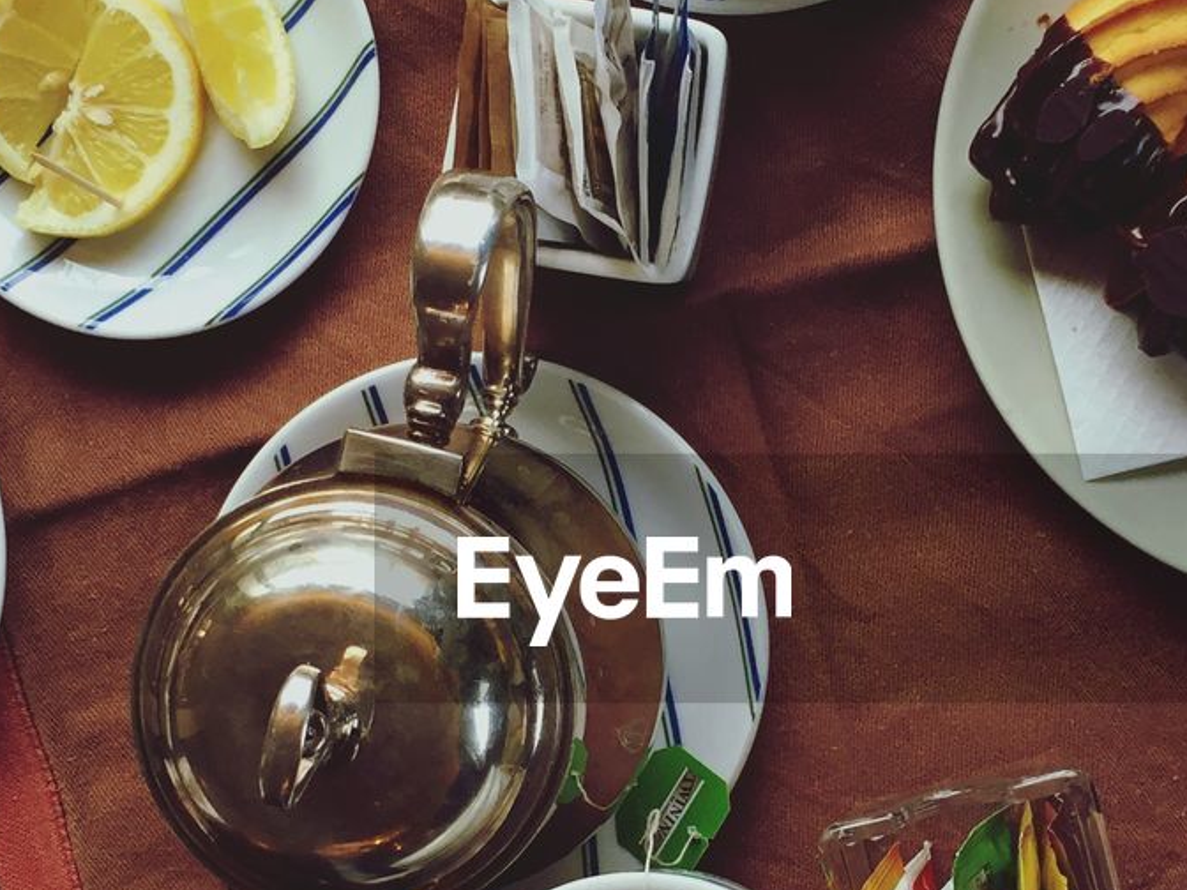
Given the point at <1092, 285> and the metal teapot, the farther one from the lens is the point at <1092, 285>.
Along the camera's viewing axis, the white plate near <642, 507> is 69.1 centimetres out.
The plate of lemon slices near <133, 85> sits 71.3 centimetres from the camera.
